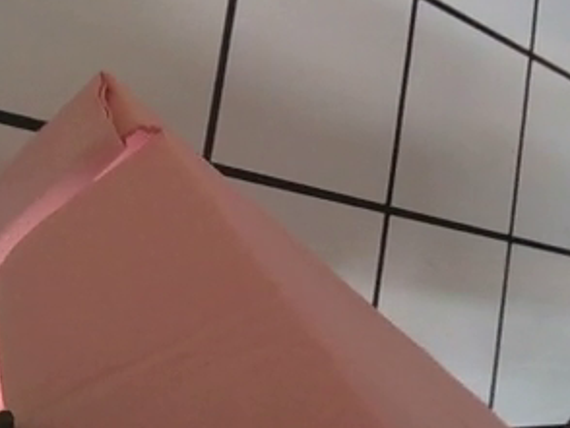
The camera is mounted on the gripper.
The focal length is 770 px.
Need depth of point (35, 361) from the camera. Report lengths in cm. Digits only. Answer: 10.5
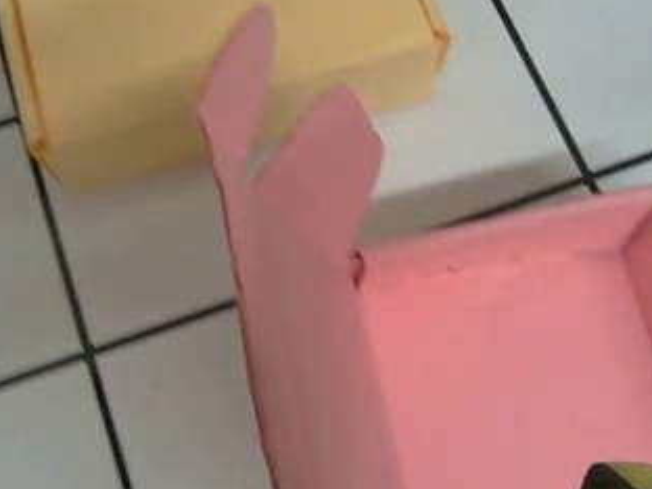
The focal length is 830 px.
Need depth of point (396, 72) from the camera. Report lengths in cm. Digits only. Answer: 30.2
